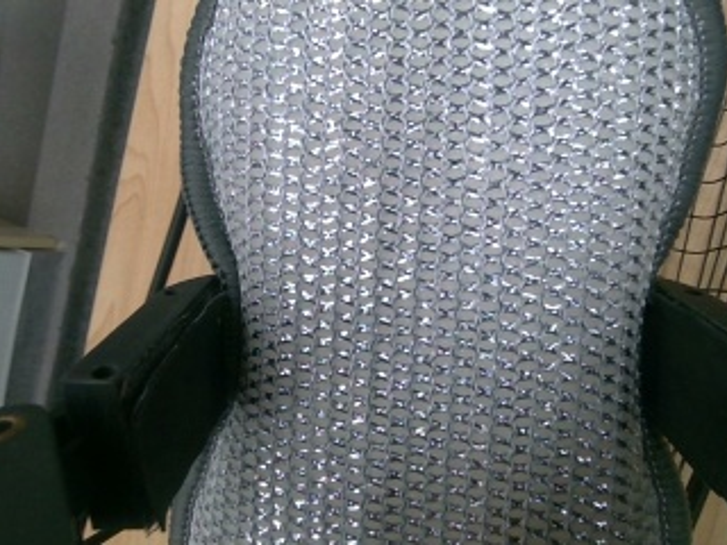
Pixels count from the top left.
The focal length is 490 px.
Q1. At what distance from the camera does point (380,275) appear?
A1. 8.0 centimetres.

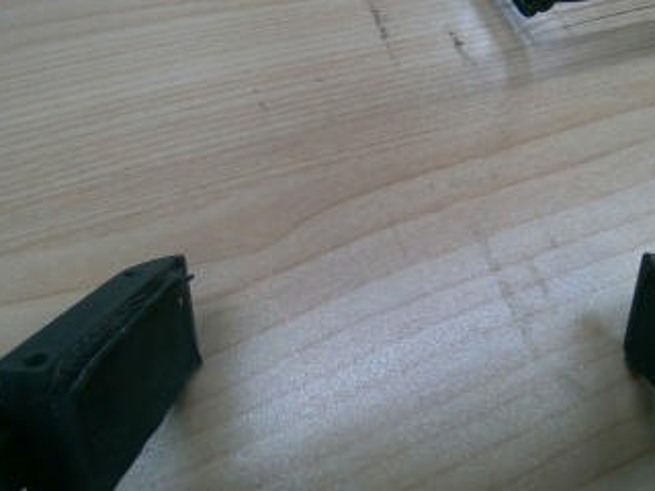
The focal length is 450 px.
Q2. At what distance from the camera does point (375,37) appear?
A2. 14.8 centimetres.

